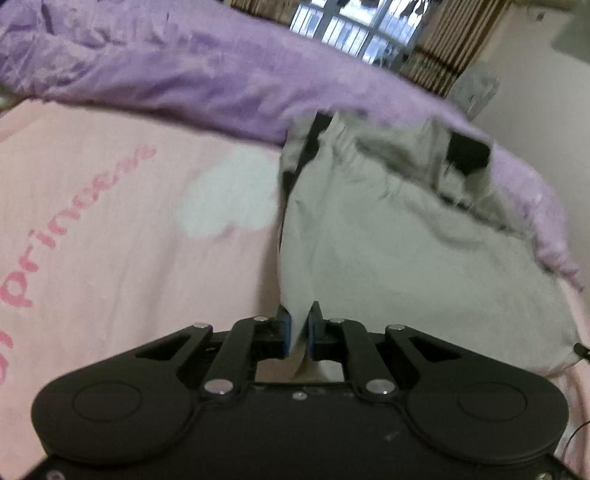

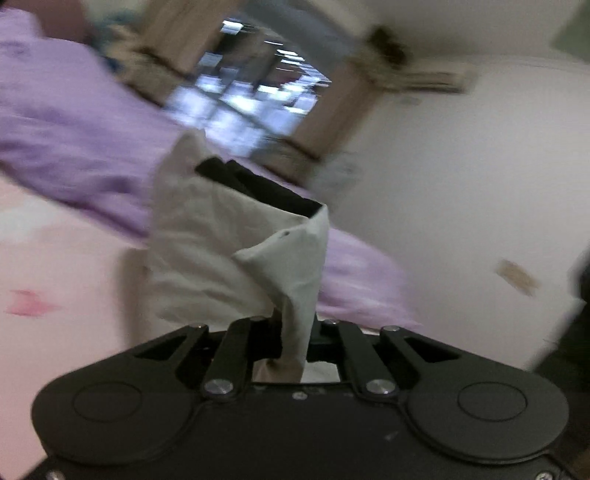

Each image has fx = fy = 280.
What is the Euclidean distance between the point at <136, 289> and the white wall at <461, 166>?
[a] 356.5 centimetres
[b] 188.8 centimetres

b

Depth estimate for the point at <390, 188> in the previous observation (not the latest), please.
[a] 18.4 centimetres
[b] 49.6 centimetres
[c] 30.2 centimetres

c

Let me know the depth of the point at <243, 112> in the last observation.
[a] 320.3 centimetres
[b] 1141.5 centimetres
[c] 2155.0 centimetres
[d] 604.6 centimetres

a

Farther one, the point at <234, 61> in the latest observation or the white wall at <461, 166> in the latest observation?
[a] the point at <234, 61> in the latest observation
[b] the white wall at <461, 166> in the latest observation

a

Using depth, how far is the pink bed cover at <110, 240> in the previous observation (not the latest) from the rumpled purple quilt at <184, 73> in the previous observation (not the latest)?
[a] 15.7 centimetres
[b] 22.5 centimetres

b

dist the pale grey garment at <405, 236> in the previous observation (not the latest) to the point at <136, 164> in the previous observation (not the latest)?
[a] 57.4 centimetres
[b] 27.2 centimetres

b

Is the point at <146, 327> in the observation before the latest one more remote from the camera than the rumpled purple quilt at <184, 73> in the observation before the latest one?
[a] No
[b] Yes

a

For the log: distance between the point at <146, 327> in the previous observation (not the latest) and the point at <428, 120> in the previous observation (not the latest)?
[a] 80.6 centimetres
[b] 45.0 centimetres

b

